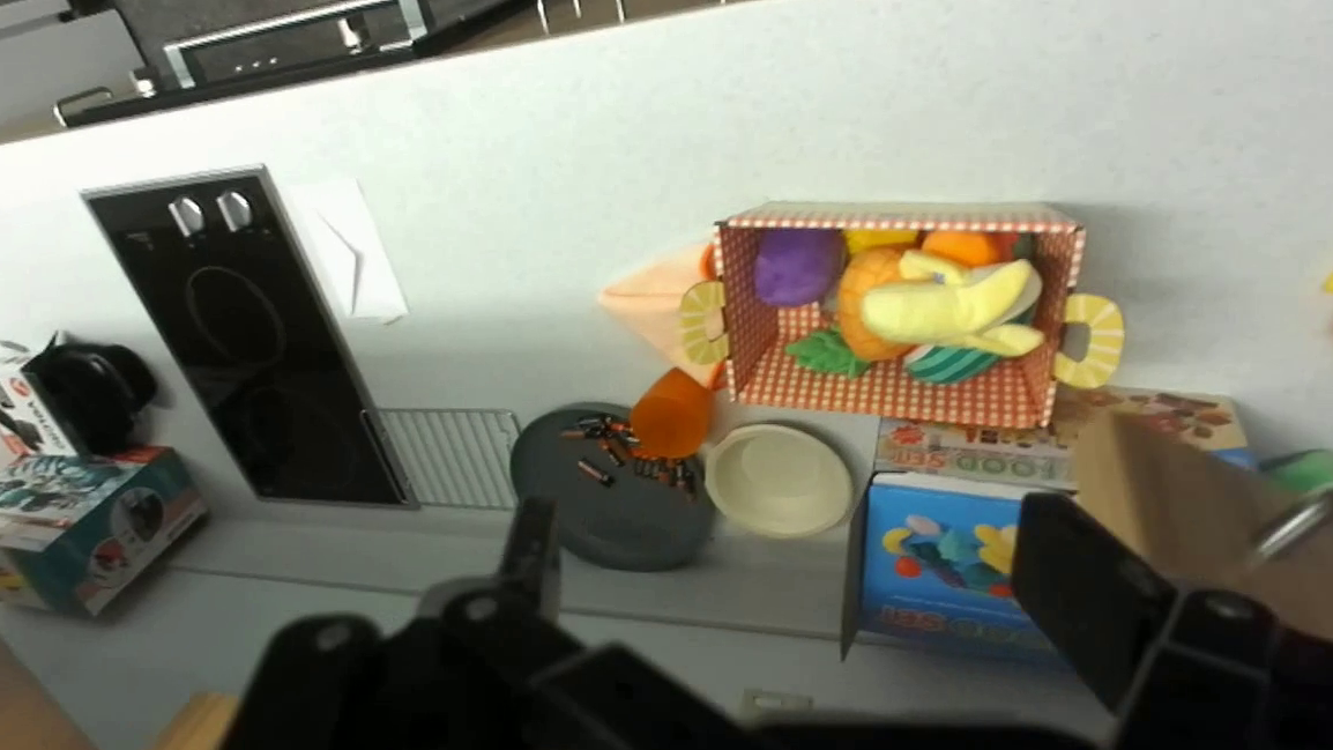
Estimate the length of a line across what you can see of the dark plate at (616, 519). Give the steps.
Actual size ≈ 25.7 cm
Edge pixels: (525, 428), (698, 553)
Apparent size = √((698 − 525)² + (553 − 428)²) = 213 px
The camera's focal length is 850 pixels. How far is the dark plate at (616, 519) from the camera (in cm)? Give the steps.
Distance from the camera = focal length × actual size / apparent size = 850 × 25.7 / 213 = 102.6 cm
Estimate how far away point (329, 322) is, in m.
1.04
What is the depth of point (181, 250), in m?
1.06
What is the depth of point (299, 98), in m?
0.87
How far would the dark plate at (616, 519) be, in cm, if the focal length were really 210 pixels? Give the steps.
Distance from the camera = focal length × actual size / apparent size = 210 × 25.7 / 213 = 25.3 cm
